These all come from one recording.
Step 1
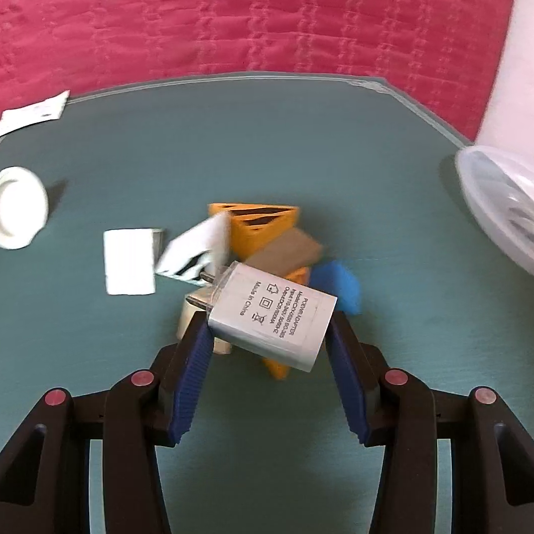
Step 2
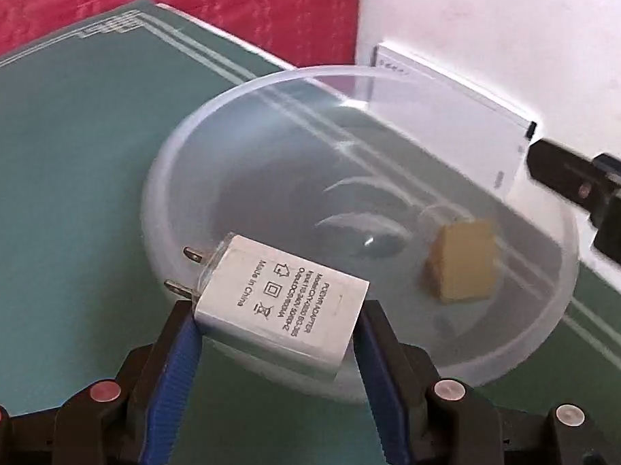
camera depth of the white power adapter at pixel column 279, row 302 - 4.2 in
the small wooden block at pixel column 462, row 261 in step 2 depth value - 7.2 in
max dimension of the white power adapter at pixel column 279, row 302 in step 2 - 1.7 in
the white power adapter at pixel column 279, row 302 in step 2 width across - 1.1 in
